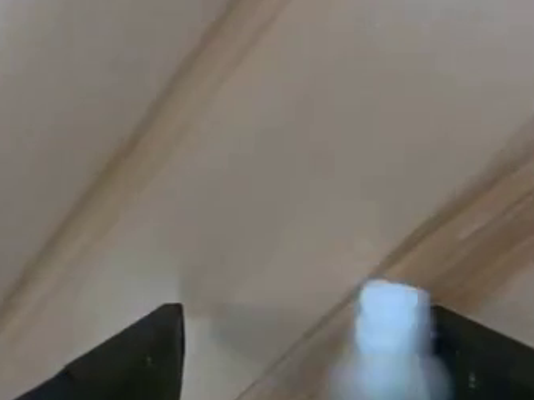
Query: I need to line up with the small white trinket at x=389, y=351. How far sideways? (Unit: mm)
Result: Should be 20 mm to the right.
